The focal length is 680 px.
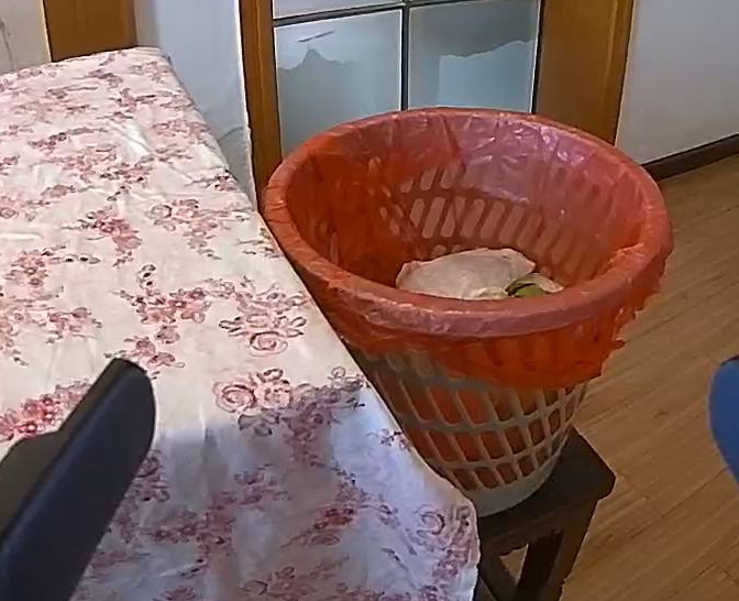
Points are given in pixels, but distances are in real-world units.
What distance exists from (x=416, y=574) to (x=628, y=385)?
1043mm

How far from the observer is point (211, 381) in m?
0.305

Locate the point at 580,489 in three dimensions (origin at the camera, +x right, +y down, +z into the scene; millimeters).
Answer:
(188, 179, 587)

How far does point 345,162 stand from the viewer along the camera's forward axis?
540 millimetres

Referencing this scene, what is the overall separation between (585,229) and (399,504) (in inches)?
12.03

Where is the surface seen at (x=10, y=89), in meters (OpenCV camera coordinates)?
(-0.395, -0.209, 0.633)

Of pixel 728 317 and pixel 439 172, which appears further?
pixel 728 317

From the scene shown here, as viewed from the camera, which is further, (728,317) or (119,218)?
(728,317)

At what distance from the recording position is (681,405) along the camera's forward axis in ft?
4.051

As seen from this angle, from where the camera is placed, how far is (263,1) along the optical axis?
1134 mm

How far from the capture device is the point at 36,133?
1.748 feet

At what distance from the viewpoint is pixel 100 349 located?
320mm

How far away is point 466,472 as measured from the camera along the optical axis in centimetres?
50.0

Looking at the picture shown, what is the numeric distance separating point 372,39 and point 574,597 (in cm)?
134.7

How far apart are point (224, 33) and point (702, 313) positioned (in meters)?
1.216

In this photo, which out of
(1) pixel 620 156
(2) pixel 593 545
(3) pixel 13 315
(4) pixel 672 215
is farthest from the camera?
(4) pixel 672 215

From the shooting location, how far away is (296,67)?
1.579 metres

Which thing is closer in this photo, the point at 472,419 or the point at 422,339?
the point at 422,339

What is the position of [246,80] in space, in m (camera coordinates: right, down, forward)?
(-0.239, -0.409, 1.224)

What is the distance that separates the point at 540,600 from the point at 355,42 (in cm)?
134.4

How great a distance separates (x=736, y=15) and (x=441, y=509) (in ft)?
6.743

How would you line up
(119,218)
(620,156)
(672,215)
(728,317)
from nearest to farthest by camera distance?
1. (119,218)
2. (620,156)
3. (728,317)
4. (672,215)

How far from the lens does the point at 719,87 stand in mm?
1908
